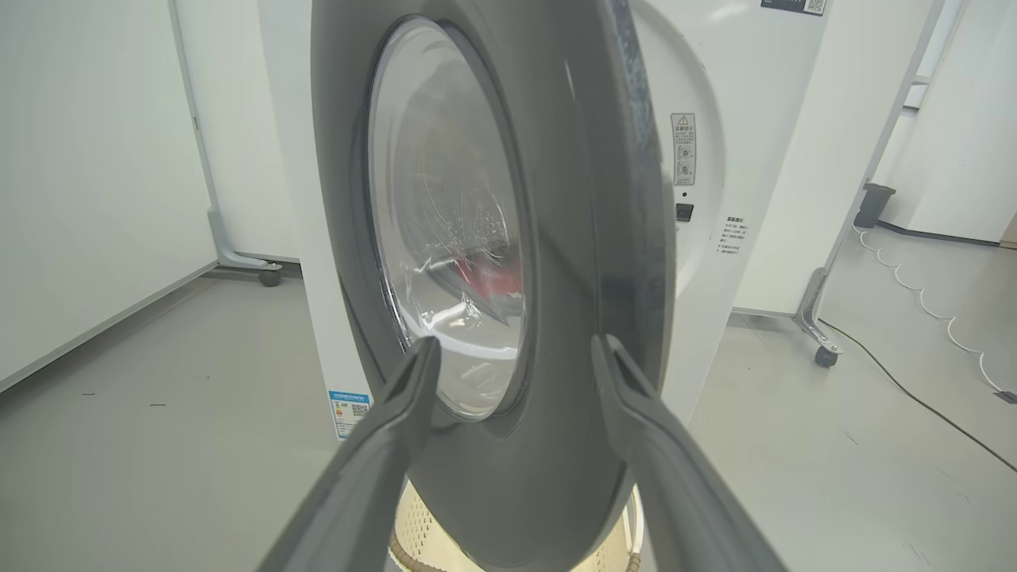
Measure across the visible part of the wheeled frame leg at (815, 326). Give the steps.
Real span ≈ 24.1 cm
Edges: (808, 283), (823, 366)
Apparent span = √((823 - 808)² + (366 - 283)²) = 84 px
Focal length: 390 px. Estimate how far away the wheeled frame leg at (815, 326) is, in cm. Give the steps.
Distance = focal length · real span / apparent span = 390 · 24.1 / 84 = 111.9 cm
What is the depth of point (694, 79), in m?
0.381
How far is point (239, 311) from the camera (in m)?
0.868
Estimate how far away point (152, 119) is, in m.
0.776
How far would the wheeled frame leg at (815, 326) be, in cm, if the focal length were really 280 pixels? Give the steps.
Distance = focal length · real span / apparent span = 280 · 24.1 / 84 = 80.3 cm
